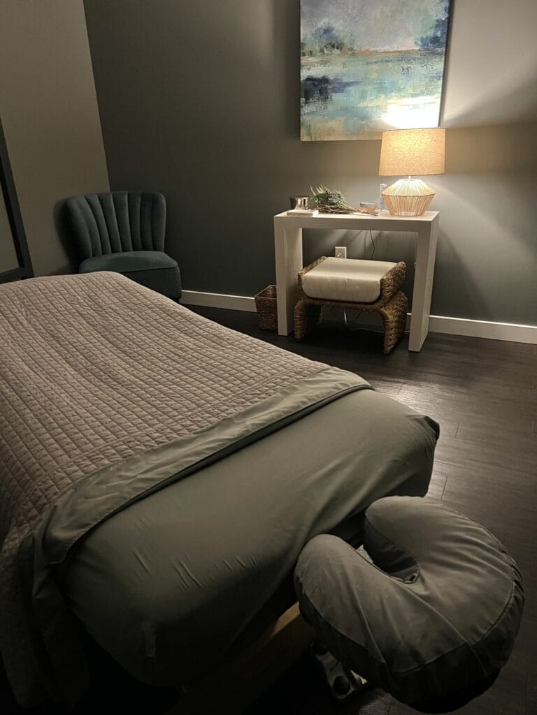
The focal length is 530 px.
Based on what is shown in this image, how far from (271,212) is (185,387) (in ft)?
7.60

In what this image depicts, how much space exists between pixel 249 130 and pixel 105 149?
1.21 m

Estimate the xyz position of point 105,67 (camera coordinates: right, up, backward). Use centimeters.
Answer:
(-114, 204, -370)

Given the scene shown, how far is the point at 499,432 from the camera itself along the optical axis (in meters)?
2.28

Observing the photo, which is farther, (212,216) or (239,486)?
(212,216)

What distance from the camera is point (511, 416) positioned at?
2.40 meters

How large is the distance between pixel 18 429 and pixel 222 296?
2.70m

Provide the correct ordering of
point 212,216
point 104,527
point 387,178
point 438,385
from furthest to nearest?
1. point 212,216
2. point 387,178
3. point 438,385
4. point 104,527

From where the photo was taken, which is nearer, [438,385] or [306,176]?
[438,385]

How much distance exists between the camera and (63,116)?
3.62 metres

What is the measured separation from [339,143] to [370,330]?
117 cm

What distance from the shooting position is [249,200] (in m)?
3.61

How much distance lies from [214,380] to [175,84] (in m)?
2.77

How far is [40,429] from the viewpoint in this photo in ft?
4.40

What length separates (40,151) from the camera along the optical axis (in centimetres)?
349

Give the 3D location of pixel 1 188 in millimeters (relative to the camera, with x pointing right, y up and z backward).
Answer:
(-1660, 1053, -3281)

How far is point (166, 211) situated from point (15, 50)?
1299 millimetres

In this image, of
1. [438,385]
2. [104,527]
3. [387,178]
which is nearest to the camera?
[104,527]

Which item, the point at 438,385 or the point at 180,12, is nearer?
the point at 438,385

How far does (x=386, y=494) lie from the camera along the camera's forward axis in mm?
1287

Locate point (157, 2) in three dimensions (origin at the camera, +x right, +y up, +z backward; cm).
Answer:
(-71, 227, -338)

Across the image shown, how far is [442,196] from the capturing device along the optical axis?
10.1 ft

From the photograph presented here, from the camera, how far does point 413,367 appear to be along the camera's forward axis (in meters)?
2.90
